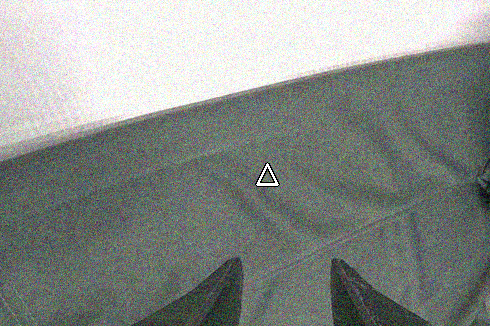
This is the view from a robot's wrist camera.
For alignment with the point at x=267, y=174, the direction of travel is left.
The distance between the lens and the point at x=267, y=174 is 26.2 centimetres.
